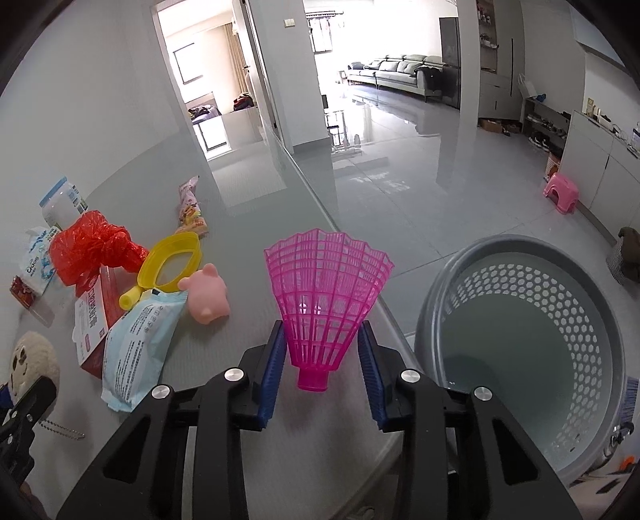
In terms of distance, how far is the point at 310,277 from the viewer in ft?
0.367

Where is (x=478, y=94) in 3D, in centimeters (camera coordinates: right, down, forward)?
(199.7, -227.5, 201.4)

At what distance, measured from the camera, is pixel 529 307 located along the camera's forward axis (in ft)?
0.798

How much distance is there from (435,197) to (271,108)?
66.43 inches

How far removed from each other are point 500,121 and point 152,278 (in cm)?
407.6

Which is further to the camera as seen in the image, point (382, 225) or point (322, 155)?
point (322, 155)

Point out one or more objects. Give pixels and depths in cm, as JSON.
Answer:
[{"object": "table", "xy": [248, 248], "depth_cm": 22.7}]

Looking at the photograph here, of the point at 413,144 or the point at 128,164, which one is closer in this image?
the point at 128,164

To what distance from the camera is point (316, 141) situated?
88.02 inches

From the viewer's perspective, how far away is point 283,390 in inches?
5.49

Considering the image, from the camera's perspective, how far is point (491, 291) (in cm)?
26.2

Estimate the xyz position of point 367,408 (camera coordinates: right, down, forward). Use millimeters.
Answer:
(26, 79, 126)

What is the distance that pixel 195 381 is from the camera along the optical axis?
0.485 feet

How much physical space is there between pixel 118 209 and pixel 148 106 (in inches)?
69.51

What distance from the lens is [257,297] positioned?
0.189m

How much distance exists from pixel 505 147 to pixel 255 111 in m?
2.794

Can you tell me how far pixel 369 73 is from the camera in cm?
414.8

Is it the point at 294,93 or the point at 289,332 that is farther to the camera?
the point at 294,93
